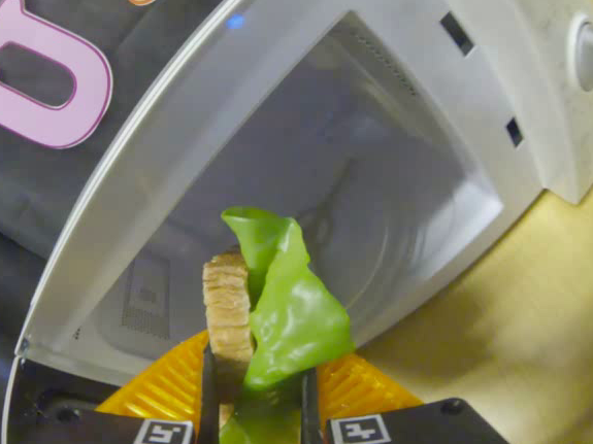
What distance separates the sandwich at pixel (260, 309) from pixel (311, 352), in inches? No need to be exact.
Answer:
1
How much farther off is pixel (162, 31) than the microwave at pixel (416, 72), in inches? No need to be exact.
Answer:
11
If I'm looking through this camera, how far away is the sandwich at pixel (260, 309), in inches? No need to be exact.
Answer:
4
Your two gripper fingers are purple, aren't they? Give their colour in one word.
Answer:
Orange.
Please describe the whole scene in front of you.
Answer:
My gripper is holding a brown bread-like piece together with a shiny green leafy piece in front of an open grey microwave. A pink letter-like shape on a dark surface is at the top left, and a yellowish surface is at the lower right.
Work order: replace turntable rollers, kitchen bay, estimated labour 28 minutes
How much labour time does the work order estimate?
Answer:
The work order estimates 28 minutes of labour.
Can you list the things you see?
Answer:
I see a bread-like piece and a green leafy piece held in my gripper, an open microwave, a pink letter-like shape and two black-and-white square tags.
